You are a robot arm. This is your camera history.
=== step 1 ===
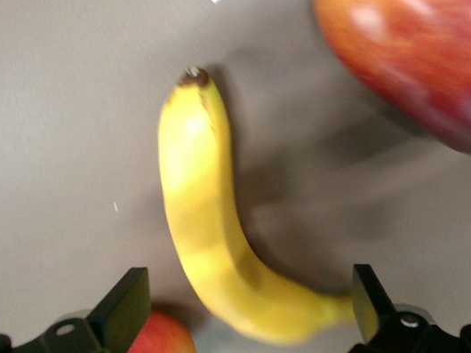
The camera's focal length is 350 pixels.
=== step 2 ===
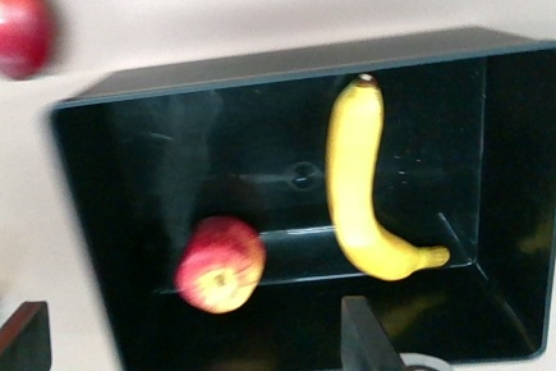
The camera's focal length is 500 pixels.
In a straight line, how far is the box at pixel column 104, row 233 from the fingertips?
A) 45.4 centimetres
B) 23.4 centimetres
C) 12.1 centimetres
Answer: B)
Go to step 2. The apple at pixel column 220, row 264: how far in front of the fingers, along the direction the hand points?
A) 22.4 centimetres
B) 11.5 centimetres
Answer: A)
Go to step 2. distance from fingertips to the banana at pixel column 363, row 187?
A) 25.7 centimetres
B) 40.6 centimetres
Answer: A)
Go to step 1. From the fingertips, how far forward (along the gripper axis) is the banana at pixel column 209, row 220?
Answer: 1.6 centimetres
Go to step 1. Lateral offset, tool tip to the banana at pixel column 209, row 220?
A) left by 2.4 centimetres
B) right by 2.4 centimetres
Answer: A)
